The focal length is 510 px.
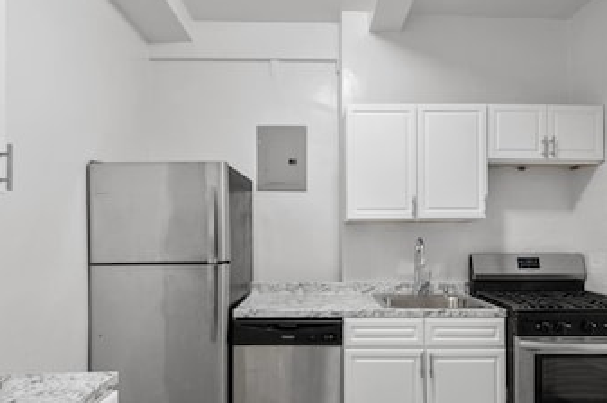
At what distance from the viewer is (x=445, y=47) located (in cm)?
360

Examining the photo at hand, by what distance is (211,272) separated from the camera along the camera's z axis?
281 centimetres

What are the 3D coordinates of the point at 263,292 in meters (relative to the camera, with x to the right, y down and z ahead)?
(-0.27, 0.65, 3.60)

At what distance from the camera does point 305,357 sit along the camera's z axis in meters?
2.84

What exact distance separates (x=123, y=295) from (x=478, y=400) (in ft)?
6.69

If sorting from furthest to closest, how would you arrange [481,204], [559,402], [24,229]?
[481,204]
[559,402]
[24,229]

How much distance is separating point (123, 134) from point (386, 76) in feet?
5.89

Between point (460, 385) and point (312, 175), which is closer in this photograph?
point (460, 385)

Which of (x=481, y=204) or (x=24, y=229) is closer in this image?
(x=24, y=229)

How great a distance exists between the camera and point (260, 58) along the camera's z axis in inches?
149

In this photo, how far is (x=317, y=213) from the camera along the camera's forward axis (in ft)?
12.3

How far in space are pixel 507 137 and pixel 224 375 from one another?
2248 mm

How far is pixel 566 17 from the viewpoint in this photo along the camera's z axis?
3582mm

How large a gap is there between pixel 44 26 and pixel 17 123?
51cm

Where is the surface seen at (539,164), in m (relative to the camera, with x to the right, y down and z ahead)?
(1.59, -0.24, 3.40)

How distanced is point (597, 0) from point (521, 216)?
1.45 metres

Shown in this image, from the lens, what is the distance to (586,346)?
8.66 feet

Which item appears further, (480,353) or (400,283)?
(400,283)

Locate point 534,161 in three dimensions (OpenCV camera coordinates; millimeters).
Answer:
(1486, -255, 3248)

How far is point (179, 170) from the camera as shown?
2851 mm

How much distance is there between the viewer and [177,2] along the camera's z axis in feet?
11.1

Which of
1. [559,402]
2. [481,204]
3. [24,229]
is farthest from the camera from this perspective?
[481,204]

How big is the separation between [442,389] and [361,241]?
3.74 feet
